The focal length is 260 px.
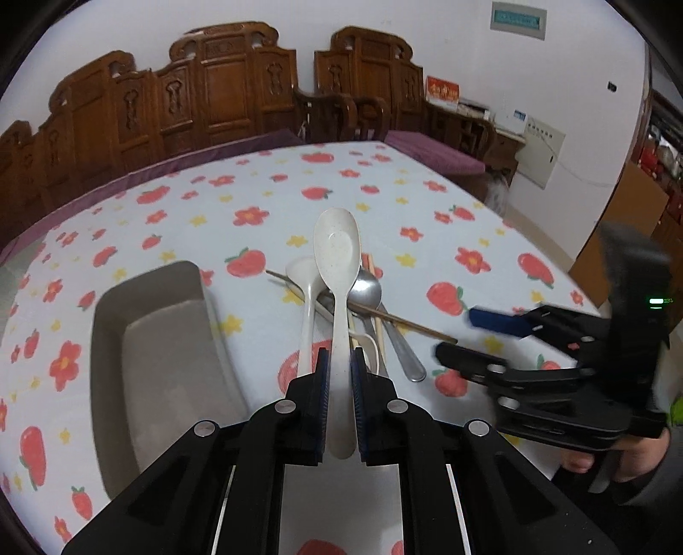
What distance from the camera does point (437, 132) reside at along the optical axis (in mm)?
1264

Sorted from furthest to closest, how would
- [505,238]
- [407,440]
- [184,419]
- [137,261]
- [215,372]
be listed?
[505,238], [137,261], [215,372], [184,419], [407,440]

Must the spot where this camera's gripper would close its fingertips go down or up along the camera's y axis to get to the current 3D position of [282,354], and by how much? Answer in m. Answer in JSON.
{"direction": "down", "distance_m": 0.022}

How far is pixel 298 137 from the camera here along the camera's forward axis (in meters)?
1.02

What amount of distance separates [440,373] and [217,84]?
52.93 inches

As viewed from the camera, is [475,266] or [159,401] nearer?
[159,401]

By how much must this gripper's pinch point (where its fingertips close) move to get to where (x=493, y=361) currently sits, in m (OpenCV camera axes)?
(0.091, 0.008, 0.003)

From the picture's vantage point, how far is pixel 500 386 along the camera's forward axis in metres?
0.12

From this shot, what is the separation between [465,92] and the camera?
4.265ft

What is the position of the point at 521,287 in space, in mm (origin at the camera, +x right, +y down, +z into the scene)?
(261, -3, 315)

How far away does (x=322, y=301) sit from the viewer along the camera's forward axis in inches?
10.19

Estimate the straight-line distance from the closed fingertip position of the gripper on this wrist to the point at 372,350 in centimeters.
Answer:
9.6

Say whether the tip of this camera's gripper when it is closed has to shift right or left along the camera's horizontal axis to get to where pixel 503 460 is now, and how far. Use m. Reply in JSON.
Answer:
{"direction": "right", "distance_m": 0.042}

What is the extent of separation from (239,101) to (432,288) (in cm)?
121.1

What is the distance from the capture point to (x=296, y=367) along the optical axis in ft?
0.72

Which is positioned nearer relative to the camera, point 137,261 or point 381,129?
point 137,261

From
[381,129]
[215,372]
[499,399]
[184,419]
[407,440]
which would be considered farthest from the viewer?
[381,129]

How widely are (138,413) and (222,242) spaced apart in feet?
0.78

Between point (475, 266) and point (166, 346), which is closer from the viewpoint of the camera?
point (166, 346)

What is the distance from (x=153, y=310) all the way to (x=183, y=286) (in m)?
0.05

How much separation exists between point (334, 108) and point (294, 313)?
2.662 ft

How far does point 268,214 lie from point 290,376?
0.26 meters

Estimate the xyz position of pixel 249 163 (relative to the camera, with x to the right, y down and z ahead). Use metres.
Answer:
(-0.207, -0.288, 0.522)

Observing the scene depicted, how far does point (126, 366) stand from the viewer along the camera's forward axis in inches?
7.38

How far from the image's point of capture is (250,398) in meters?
0.19

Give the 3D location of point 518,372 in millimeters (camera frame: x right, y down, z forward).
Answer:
(99, 46, 117)

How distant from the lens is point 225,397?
7.47 inches
